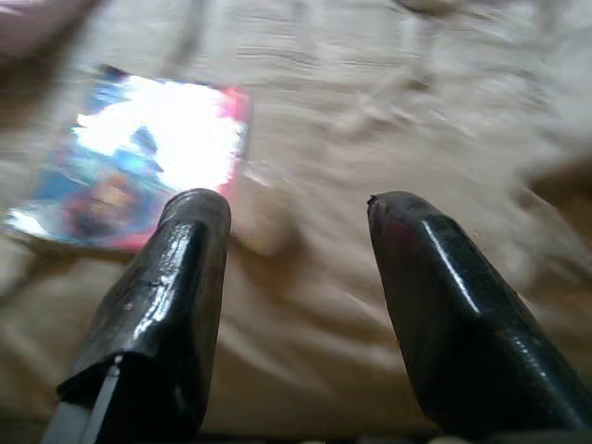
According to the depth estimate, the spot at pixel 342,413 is 273 mm from the camera.
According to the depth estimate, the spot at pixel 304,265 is 300 mm from the camera.
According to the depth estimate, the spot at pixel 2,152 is 376 mm from the camera.
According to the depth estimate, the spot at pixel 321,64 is 504 mm from the camera.
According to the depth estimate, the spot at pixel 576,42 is 433 mm from the camera.
